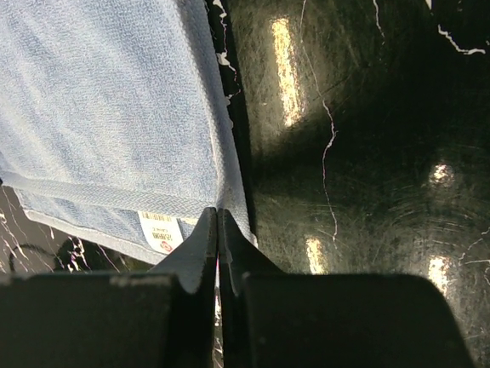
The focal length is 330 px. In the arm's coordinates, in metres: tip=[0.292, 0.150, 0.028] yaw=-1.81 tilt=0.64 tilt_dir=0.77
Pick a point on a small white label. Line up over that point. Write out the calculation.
Small white label: pixel (160, 228)
Spot straight below the gripper: (232, 201)
Gap right in the image ≈ -0.048 m
Gap up in the image ≈ -0.037 m
Image right, in the arm's axes = (cos(yaw), sin(yaw)) = (cos(-1.81), sin(-1.81)) = (-0.237, -0.972)
Image up, in the arm's axes = (-sin(yaw), cos(yaw)) = (0.972, -0.237)
Move = gap right · image right + gap up · image up = -0.048 · (-0.237, -0.972) + (-0.037) · (0.972, -0.237) = (-0.025, 0.055) m
Goal = tip + move = (0.292, 0.150) + (-0.025, 0.055) = (0.267, 0.205) m
Distance to move = √((-0.025)² + 0.055²) = 0.060 m
Lined up before the move (within 0.02 m)? 0.060 ≥ 0.02, so no
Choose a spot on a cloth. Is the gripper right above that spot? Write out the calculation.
Cloth: pixel (82, 76)
Spot straight below the gripper: (232, 201)
Gap right in the image ≈ -0.084 m
Gap up in the image ≈ 0.049 m
Image right, in the arm's axes = (cos(yaw), sin(yaw)) = (cos(-1.81), sin(-1.81)) = (-0.237, -0.972)
Image up, in the arm's axes = (-sin(yaw), cos(yaw)) = (0.972, -0.237)
Move = gap right · image right + gap up · image up = -0.084 · (-0.237, -0.972) + 0.049 · (0.972, -0.237) = (0.068, 0.070) m
Goal = tip + move = (0.292, 0.150) + (0.068, 0.070) = (0.360, 0.220) m
Distance to move = √(0.068² + 0.070²) = 0.098 m
Lined up (within 0.02 m)? 0.098 ≥ 0.02, so no
